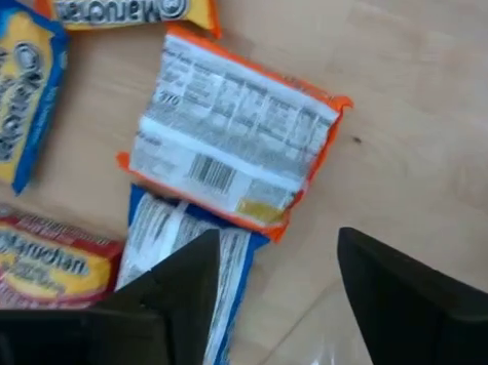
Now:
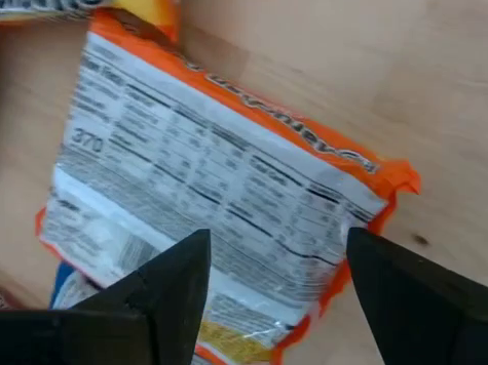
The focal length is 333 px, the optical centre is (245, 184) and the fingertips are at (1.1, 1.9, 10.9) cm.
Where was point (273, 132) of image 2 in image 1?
[280, 83]
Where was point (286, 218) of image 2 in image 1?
[289, 128]
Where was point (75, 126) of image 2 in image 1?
[160, 91]
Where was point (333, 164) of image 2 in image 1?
[311, 97]
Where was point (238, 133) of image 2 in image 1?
[262, 86]
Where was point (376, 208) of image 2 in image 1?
[334, 118]
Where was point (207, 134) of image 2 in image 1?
[243, 88]
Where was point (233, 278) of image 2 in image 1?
[262, 168]
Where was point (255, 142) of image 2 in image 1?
[271, 89]
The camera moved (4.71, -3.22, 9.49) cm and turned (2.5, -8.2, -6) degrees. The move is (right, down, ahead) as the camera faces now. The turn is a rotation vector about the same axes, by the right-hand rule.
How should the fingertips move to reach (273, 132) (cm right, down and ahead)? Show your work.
In image 1: (280, 83)
Lens distortion: small
With the camera's turn undone = (280, 83) rotated by (-2.5, 8.2, 6) degrees = (338, 103)
Shift in x = 338 - 273 = 65 px
Pixels from centre = 338 - 245 = 93 px
Depth = (focal length × move right - pixels from centre × move ahead) / shift = (333 × 4.71 - 93 × 9.49) / 65 = (1568.43 - 882.57) / 65 = 685.86 / 65 = 10.6 cm
Right of the camera = (x - centre x) × depth / focal length = (273 - 245) × 10.6 / 333 = 0.9 cm
Down from the camera = (y - centre y) × depth / focal length = (132 - 184) × 10.6 / 333 = -1.7 cm
From the fingertips = (right, down, depth) - fingertips = (0.9, -1.7, 10.6) - (1.1, 1.9, 10.9) = (-0.2, -3.6, -0.3) cm
Between the fingers? no
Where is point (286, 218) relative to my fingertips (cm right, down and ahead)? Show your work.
In image 1: (289, 128)
Lens distortion: small
With the camera's turn undone = (289, 128) rotated by (-2.5, 8.2, 6) degrees = (343, 149)
Shift in y = 149 - 218 = -69 px
Pixels from centre = 149 - 184 = -35 px
Depth = (focal length × move down - pixels from centre × move ahead) / shift = (333 × (-3.22) - (-35) × 9.49) / (-69) = (-1072.26 - (-332.15)) / (-69) = -740.11 / (-69) = 10.7 cm
Right of the camera = (x - centre x) × depth / focal length = (286 - 245) × 10.7 / 333 = 1.3 cm
Down from the camera = (y - centre y) × depth / focal length = (218 - 184) × 10.7 / 333 = 1.1 cm
From the fingertips = (right, down, depth) - fingertips = (1.3, 1.1, 10.7) - (1.1, 1.9, 10.9) = (0.2, -0.8, -0.2) cm
Between the fingers? yes
